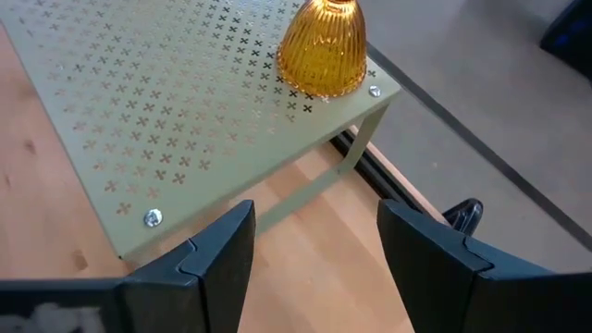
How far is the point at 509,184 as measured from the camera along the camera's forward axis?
1.417 metres

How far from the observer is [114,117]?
188 mm

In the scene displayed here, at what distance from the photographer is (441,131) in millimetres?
1523

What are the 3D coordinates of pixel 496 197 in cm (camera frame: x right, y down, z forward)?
(92.1, 15.1, 137.0)

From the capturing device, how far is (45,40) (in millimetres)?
212

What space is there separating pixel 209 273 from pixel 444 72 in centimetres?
197.7

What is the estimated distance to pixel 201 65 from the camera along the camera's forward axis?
21.9cm

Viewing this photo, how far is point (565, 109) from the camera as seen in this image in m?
1.707

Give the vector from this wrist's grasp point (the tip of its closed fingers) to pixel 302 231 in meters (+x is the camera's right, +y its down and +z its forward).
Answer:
(-0.003, 0.050, 0.199)

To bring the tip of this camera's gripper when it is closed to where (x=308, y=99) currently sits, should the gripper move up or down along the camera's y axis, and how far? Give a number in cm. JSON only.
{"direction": "up", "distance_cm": 6.5}

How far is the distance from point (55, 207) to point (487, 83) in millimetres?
2041

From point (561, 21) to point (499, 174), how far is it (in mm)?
1181

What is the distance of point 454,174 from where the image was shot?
140.5 cm

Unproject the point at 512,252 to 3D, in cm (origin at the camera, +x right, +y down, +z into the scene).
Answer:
(91.3, 36.7, 125.2)

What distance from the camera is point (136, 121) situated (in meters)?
0.189

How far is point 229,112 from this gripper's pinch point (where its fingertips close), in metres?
0.119

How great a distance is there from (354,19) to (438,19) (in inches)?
86.02

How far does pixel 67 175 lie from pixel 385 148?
1302 mm

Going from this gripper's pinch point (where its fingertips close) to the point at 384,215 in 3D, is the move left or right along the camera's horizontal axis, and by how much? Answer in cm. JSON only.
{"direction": "right", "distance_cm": 1.9}

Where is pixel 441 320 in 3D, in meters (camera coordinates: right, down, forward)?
(0.035, 0.037, 0.071)

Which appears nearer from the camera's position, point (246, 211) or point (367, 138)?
point (246, 211)

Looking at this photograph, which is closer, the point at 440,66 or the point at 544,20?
the point at 440,66

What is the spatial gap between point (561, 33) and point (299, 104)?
96.20 inches

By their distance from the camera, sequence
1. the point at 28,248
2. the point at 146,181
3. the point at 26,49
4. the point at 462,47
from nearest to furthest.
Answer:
the point at 146,181 < the point at 26,49 < the point at 28,248 < the point at 462,47

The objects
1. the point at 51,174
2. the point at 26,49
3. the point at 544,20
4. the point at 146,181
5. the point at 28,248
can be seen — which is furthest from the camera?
the point at 544,20

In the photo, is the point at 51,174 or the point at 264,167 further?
the point at 51,174

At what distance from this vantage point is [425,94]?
1.637 meters
